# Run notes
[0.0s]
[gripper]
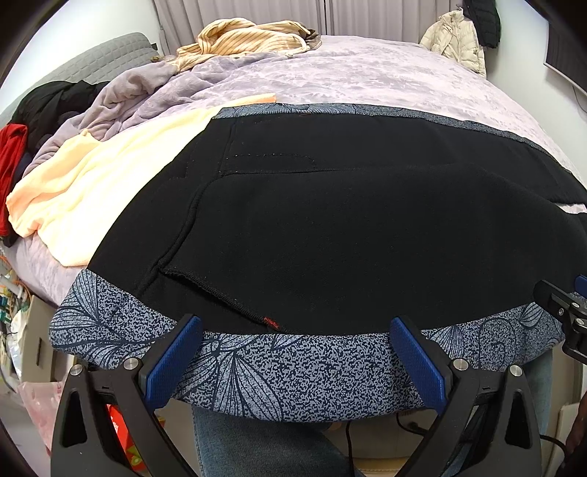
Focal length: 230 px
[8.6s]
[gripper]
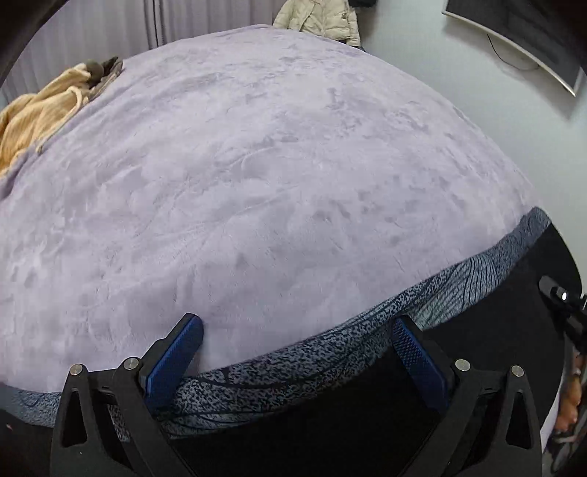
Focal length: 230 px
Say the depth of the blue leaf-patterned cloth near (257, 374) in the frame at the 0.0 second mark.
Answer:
It's about 10.3 cm away.
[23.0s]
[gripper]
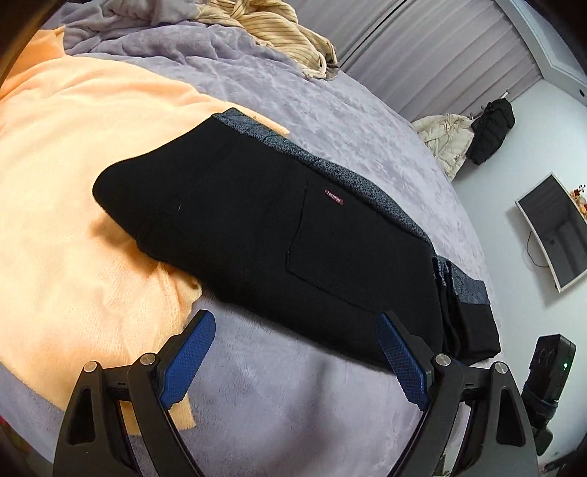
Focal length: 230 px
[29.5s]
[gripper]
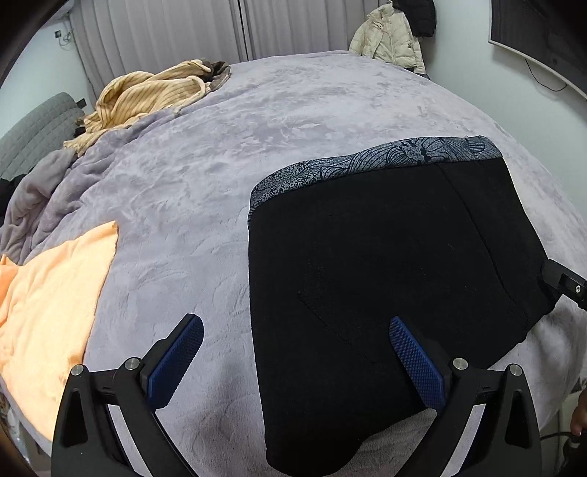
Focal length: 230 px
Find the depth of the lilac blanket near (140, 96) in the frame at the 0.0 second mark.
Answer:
Roughly 41.1 cm from the viewpoint.
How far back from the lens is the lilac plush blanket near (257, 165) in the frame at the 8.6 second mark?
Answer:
Roughly 16.1 cm from the viewpoint.
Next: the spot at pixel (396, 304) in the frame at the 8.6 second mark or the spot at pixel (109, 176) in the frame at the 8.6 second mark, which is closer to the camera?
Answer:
The spot at pixel (396, 304) in the frame at the 8.6 second mark sits closer.
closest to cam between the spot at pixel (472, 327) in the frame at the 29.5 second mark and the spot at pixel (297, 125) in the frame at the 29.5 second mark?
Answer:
The spot at pixel (472, 327) in the frame at the 29.5 second mark, I think.
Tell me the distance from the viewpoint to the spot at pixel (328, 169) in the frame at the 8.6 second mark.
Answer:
Maybe 16.3 cm.
